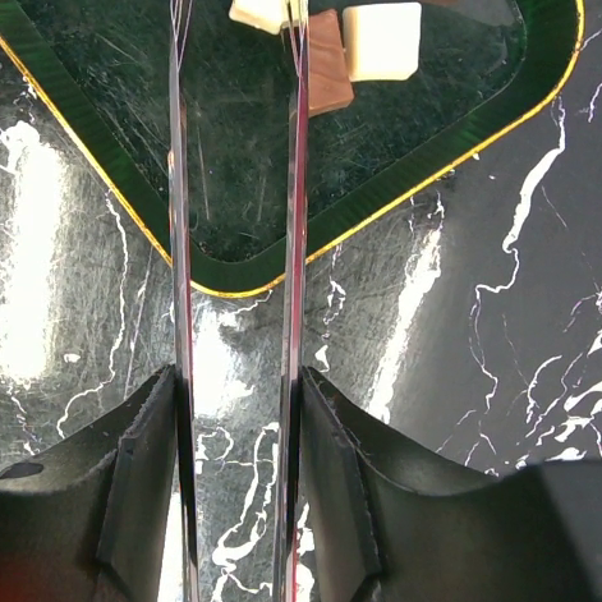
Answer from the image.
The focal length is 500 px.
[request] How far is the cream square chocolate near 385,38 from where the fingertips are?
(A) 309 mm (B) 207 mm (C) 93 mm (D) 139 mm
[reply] (D) 139 mm
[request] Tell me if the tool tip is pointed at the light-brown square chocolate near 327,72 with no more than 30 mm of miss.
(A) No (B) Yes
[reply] (A) No
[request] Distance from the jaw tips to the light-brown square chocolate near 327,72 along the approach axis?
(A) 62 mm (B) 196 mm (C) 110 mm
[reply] (C) 110 mm
